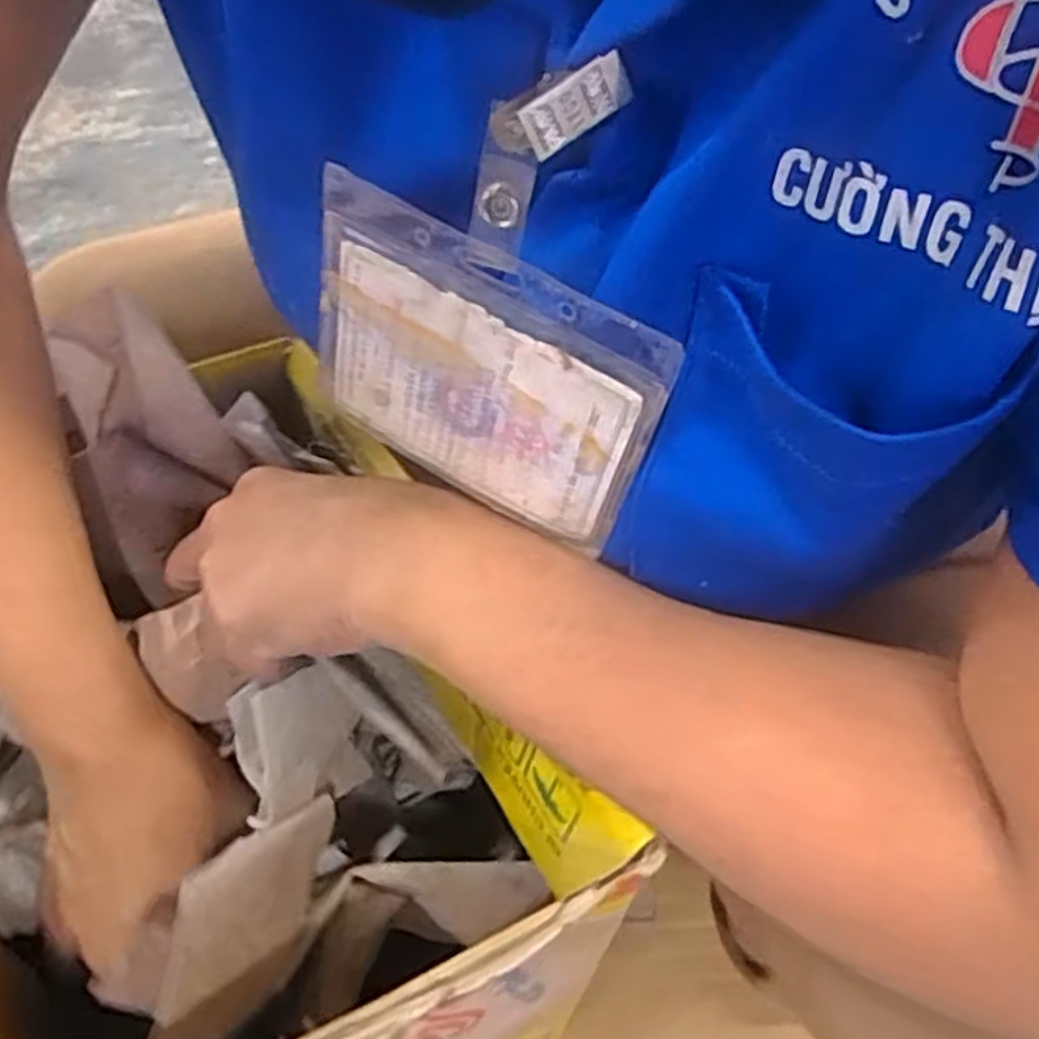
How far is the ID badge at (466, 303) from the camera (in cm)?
22.7
